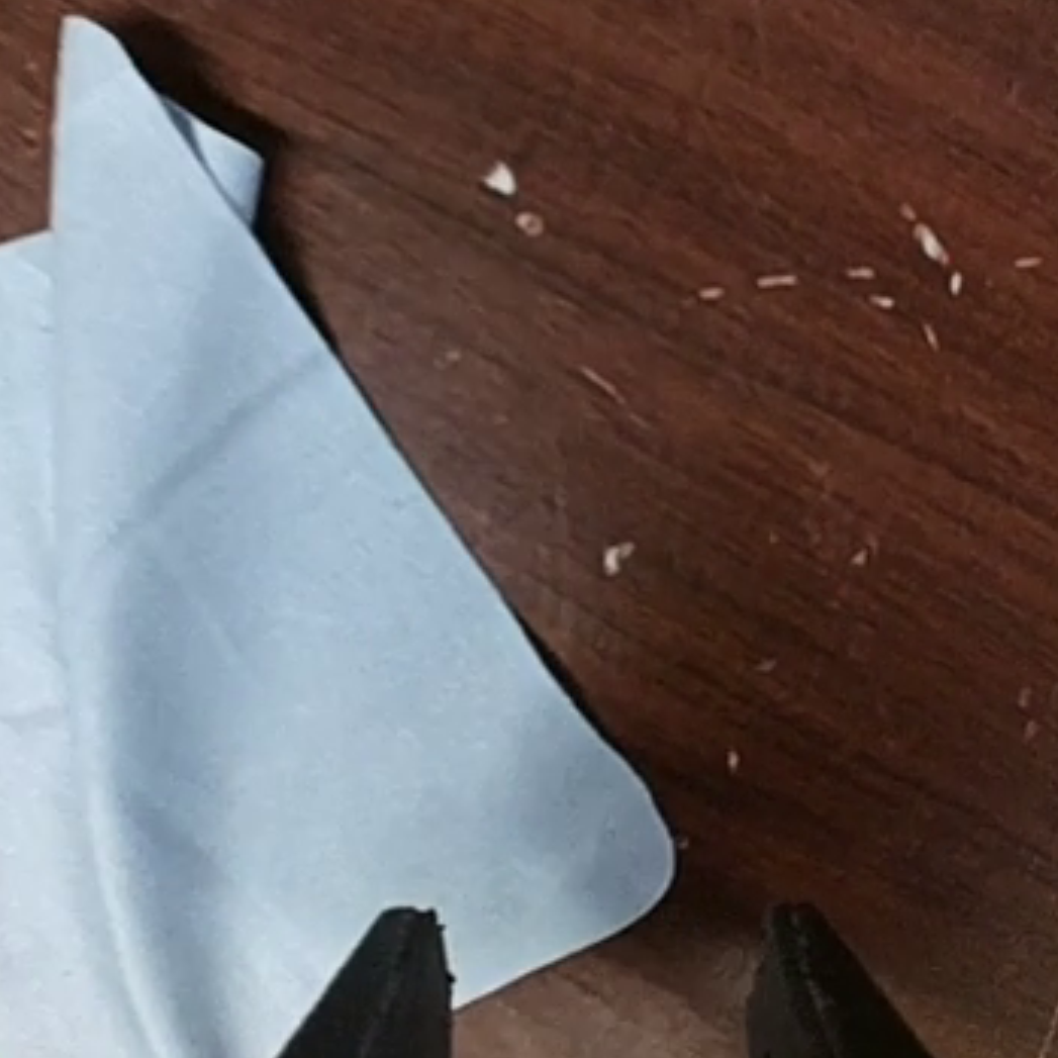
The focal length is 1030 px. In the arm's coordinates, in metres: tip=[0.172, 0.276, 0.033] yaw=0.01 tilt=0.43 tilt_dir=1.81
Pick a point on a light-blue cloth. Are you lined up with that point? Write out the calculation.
Light-blue cloth: at (192, 689)
Going straight down, the gripper lands at: (618, 854)
Offset right in the picture ≈ -0.053 m
Offset up in the picture ≈ 0.020 m
Picture right, in the arm's axes = (cos(yaw), sin(yaw)) = (cos(0.01), sin(0.01)) = (1.000, 0.010)
Picture up, in the arm's axes = (-sin(yaw), cos(yaw)) = (-0.010, 1.000)
Move = offset right × picture right + offset up × picture up = -0.053 × (1.000, 0.010) + 0.020 × (-0.010, 1.000) = (-0.053, 0.019) m
Target = tip + move = (0.172, 0.276) + (-0.053, 0.019) = (0.119, 0.295) m
Length of the move = √((-0.053)² + 0.019²) = 0.056 m
Lined up (within 0.02 m)? 0.056 ≥ 0.02, so no
